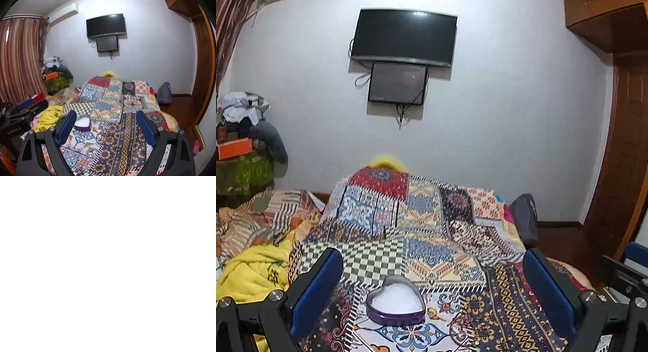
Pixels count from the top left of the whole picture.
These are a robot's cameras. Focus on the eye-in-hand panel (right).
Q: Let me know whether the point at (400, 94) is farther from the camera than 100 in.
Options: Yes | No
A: No
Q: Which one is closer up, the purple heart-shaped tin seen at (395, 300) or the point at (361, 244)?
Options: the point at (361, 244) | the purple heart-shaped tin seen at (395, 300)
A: the purple heart-shaped tin seen at (395, 300)
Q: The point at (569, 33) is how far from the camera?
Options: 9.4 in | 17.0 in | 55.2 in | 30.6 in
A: 55.2 in
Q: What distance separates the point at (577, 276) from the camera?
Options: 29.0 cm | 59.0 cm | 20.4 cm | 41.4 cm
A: 41.4 cm
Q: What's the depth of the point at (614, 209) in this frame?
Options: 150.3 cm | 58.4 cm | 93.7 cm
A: 150.3 cm
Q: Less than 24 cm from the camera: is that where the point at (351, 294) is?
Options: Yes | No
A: No
